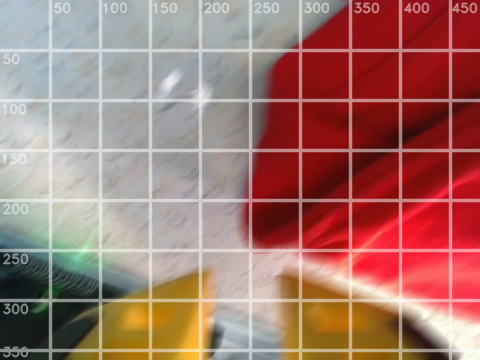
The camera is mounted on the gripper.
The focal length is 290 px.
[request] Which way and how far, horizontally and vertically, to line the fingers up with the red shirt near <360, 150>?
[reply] I'd say 35 mm right and 41 mm up.
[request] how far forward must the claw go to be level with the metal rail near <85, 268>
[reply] 49 mm from the fingertips.
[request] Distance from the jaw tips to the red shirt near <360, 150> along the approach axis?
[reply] Approx. 15 mm.
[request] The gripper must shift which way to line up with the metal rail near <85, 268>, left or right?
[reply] I'm going with left.
